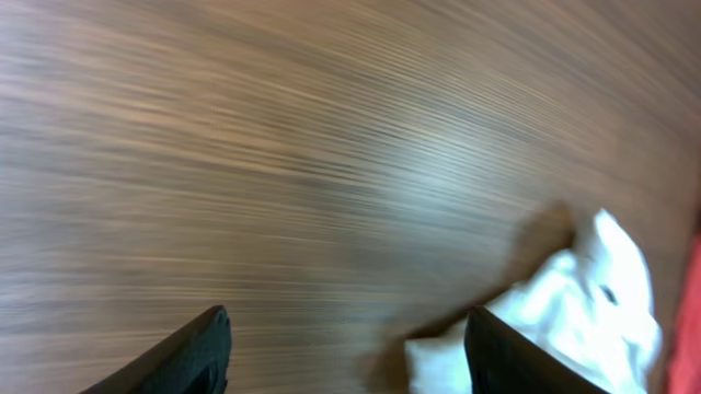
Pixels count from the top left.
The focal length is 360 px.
- dist the spot at pixel <485, 360> to the spot at pixel <620, 106>? Answer in millimetres.
- around 292 mm
- Figure out whether the spot at pixel <208, 138> or the spot at pixel <514, 198> is nearer the camera.
- the spot at pixel <208, 138>
- What is the distance between the camera and the spot at pixel <620, 106>? Answer in millimetres.
- around 280 mm
- What distance separates the spot at pixel <161, 60> from the camera? Answer in millimetres.
- around 139 mm
